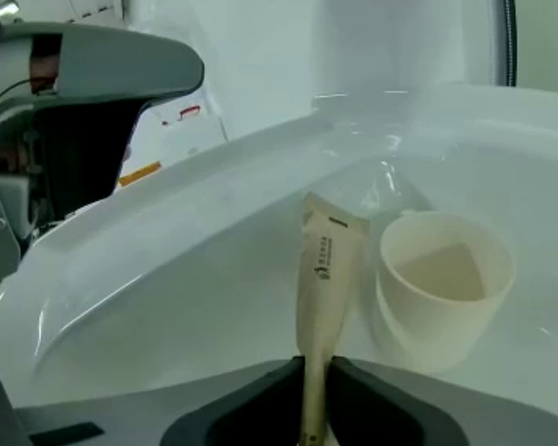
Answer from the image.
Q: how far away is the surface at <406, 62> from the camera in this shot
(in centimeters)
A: The camera is 26 centimeters from the surface at <406, 62>.
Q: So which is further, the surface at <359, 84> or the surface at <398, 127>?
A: The surface at <359, 84>, by depth.
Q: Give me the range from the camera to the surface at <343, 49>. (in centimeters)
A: About 33 centimeters from the camera.
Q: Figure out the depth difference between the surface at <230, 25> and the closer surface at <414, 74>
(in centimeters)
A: 34 centimeters, approximately.
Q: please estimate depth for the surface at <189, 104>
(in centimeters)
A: I'd say 98 centimeters.
